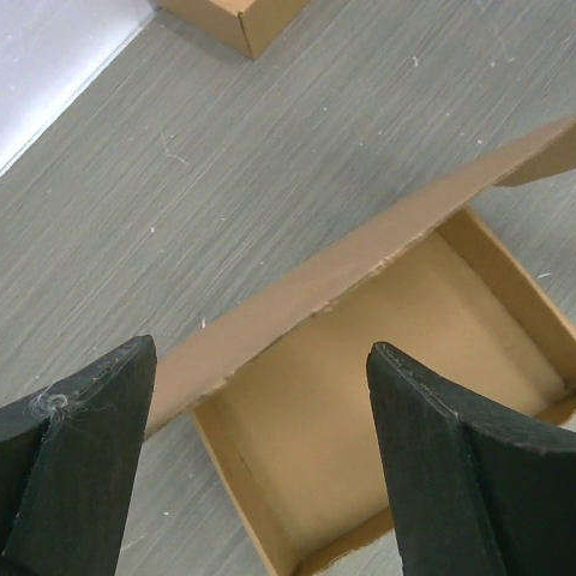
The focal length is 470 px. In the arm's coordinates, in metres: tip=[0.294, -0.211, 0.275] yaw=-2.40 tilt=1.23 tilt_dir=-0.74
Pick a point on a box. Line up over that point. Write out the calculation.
Box: at (247, 24)
Going straight down, the gripper lands at: (333, 412)
Gap right in the image ≈ -0.065 m
Gap up in the image ≈ 0.380 m
Image right, in the arm's axes = (cos(yaw), sin(yaw)) = (cos(-2.40), sin(-2.40)) = (-0.737, -0.675)
Image up, in the arm's axes = (-sin(yaw), cos(yaw)) = (0.675, -0.737)
Move = gap right × image right + gap up × image up = -0.065 × (-0.737, -0.675) + 0.380 × (0.675, -0.737) = (0.304, -0.236) m
Goal = tip + move = (0.294, -0.211) + (0.304, -0.236) = (0.598, -0.447) m
Length of the move = √(0.304² + (-0.236)²) = 0.385 m
Lined up before the move (within 0.02 m)? 0.385 ≥ 0.02, so no
